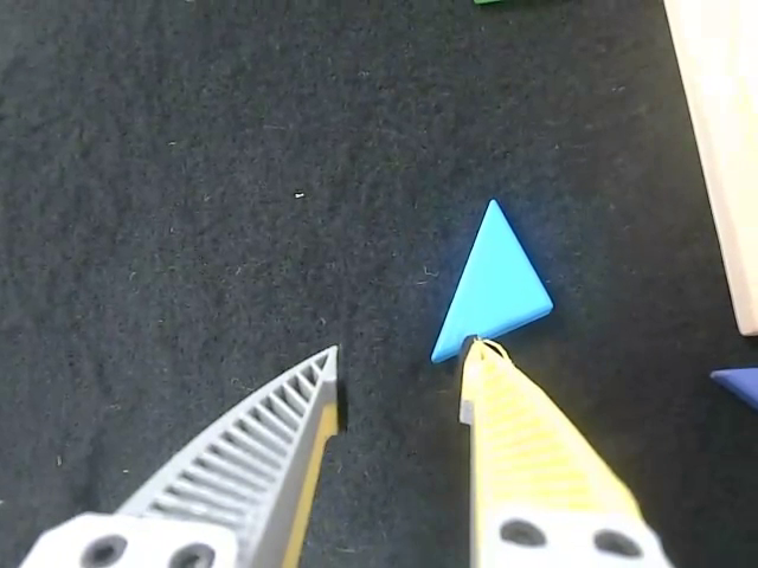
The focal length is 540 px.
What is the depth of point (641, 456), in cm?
13.0
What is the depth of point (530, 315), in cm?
13.7
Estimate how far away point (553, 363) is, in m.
0.14
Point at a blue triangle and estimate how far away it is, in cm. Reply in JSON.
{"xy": [495, 290], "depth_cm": 14.0}
